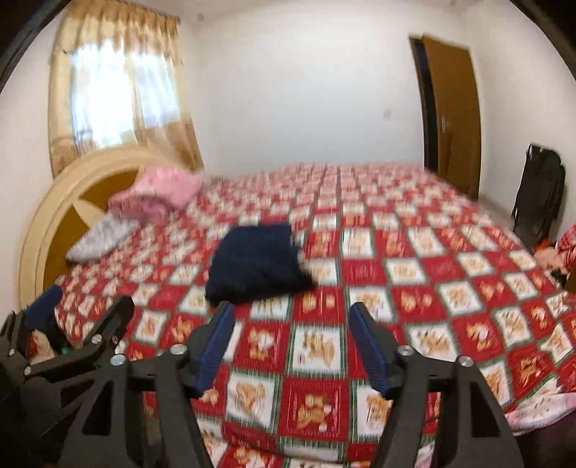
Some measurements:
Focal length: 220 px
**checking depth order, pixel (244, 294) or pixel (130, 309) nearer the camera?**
Pixel (130, 309)

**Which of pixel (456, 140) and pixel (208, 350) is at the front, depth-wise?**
Pixel (208, 350)

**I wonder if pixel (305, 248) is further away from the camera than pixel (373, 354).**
Yep

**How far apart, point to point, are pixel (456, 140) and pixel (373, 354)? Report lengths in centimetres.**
Around 259.0 centimetres

